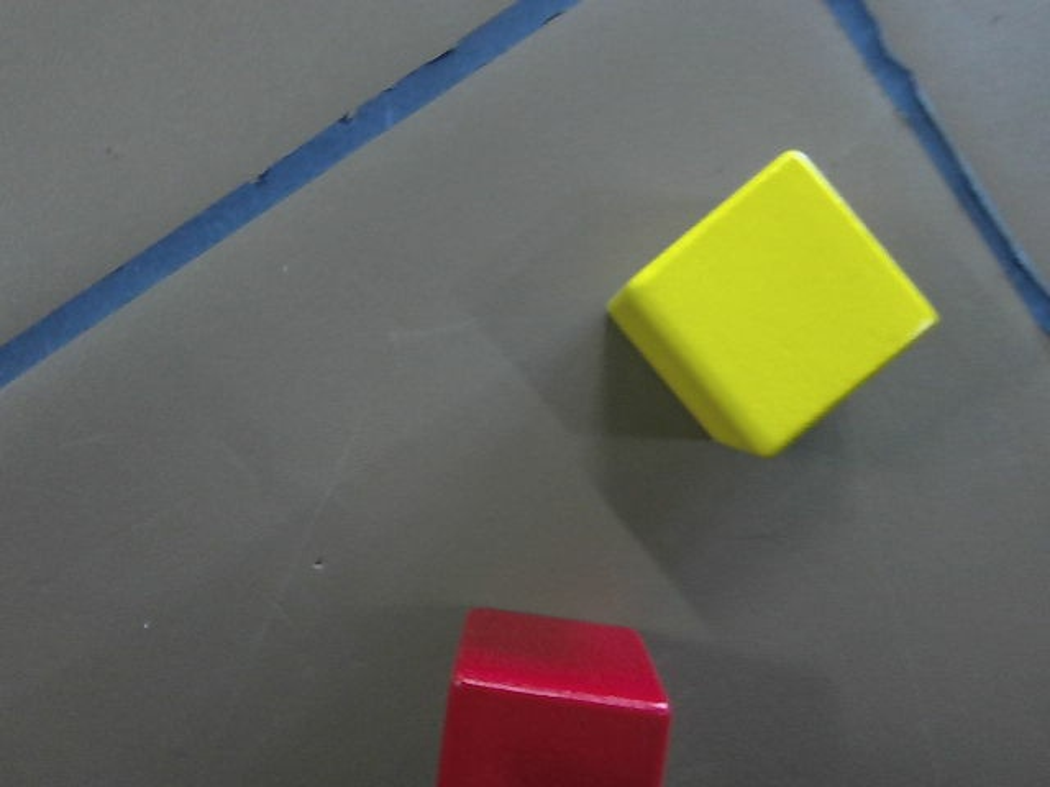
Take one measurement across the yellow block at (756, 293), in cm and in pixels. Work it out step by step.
Actual size ~ 4.9 cm
Opposite edges: (698, 223), (842, 397)
Size in pixels = sqrt((842 - 698)**2 + (397 - 223)**2) = 226 px
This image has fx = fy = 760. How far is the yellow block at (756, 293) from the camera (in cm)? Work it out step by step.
Distance from the camera = focal length * actual size / size in pixels = 760 * 4.9 / 226 = 16.5 cm
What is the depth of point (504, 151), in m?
0.213
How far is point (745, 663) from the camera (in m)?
0.215
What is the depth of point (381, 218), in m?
0.213
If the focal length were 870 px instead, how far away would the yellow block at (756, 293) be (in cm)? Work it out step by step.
Distance from the camera = focal length * actual size / size in pixels = 870 * 4.9 / 226 = 18.9 cm
